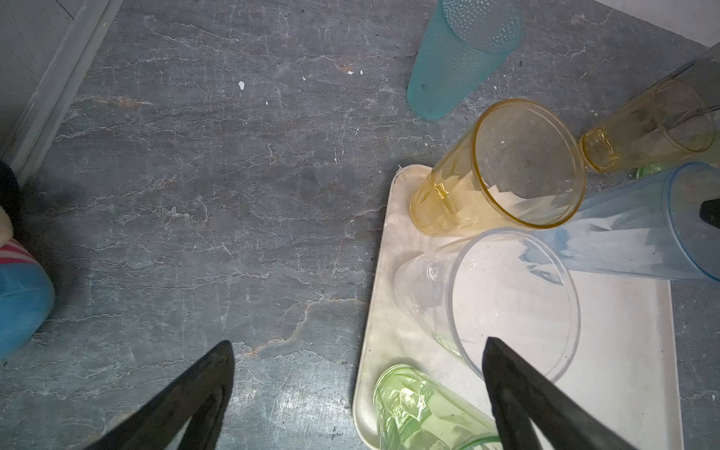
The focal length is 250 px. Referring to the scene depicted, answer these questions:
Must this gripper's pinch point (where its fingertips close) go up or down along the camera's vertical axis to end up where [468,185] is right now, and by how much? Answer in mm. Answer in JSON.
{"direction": "up", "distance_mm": 68}

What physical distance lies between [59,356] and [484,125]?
1.248 ft

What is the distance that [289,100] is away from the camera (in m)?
0.296

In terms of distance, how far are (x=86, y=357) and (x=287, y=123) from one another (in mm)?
273

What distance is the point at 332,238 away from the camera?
0.895ft

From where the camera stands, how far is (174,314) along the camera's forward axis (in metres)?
0.234

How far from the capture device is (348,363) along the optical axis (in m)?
0.252

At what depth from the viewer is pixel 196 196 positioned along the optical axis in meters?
0.258

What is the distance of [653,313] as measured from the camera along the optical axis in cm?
32.3

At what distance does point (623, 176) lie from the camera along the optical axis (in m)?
0.364

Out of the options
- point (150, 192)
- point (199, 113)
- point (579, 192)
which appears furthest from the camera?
point (199, 113)

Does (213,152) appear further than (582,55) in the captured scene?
No

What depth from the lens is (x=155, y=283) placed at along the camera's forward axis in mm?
237

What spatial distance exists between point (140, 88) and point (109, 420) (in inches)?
11.61

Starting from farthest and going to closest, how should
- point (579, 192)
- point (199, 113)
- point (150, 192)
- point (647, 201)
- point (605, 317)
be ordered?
1. point (605, 317)
2. point (199, 113)
3. point (150, 192)
4. point (647, 201)
5. point (579, 192)

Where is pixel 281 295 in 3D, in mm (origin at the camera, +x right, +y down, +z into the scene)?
(-78, 75, 253)

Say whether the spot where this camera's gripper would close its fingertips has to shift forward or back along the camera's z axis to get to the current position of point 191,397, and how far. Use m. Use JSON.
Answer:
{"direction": "back", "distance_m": 0.022}

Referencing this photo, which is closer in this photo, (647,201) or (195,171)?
(647,201)

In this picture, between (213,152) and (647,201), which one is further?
(213,152)

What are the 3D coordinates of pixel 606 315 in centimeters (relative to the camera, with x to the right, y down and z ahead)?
(30.5, 11.6, 31.1)

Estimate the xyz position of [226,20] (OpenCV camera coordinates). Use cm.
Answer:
(-15.9, -21.8, 30.1)

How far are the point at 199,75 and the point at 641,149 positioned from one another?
513 mm

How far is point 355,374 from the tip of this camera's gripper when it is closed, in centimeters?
18.4

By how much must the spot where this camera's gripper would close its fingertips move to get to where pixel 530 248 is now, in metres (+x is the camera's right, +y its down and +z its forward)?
(0.107, -0.031, 0.062)

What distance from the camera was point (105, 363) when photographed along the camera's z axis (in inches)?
8.60

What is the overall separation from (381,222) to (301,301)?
0.378ft

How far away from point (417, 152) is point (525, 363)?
0.261 m
